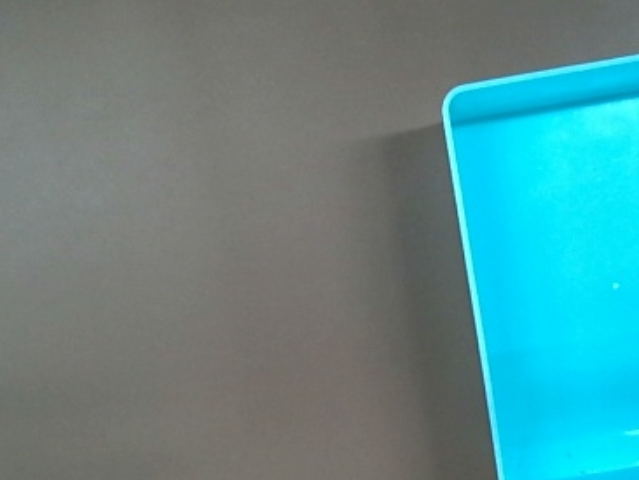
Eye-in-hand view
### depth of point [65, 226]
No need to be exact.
56cm

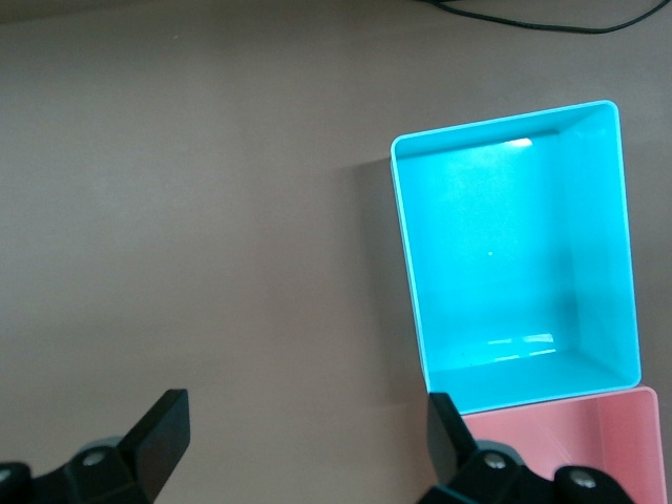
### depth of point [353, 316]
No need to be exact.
56cm

